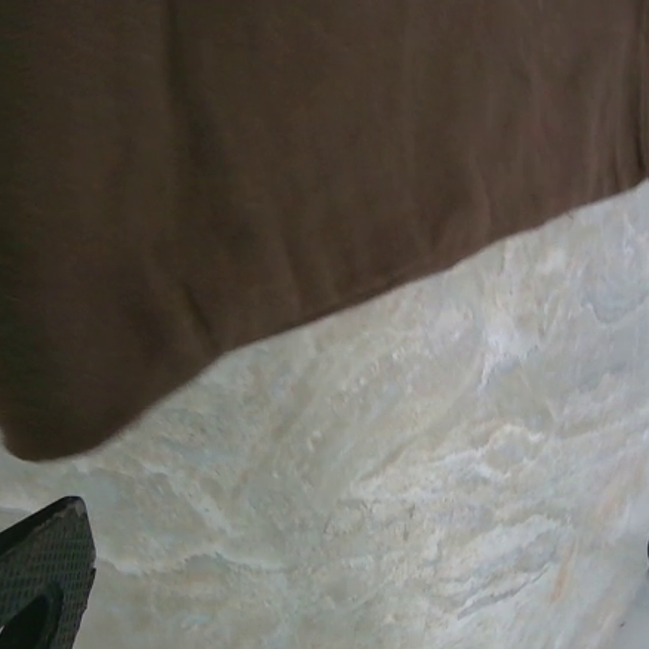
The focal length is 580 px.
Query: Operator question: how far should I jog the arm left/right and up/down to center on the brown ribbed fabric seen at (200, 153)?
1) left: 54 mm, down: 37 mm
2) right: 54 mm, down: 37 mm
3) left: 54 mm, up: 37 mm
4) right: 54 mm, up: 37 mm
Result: 3
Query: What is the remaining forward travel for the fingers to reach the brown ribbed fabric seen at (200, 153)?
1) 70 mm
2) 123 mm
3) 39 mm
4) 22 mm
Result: 2
